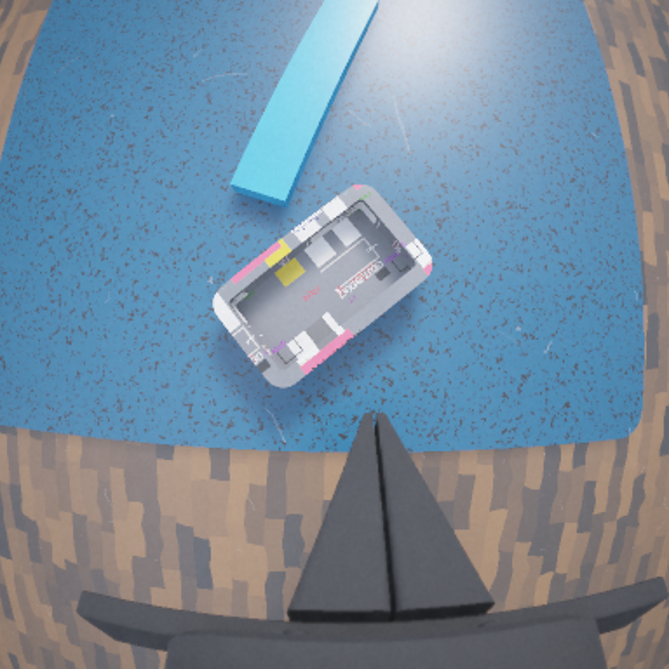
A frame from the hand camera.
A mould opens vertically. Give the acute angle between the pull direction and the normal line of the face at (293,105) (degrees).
0 degrees.
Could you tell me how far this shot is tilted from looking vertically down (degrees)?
2 degrees.
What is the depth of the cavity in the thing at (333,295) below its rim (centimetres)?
1.3 centimetres.
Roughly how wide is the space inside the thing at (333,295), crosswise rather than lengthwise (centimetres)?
3.6 centimetres.
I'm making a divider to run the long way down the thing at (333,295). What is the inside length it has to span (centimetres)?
7.0 centimetres.
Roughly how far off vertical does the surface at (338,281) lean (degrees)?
90 degrees.
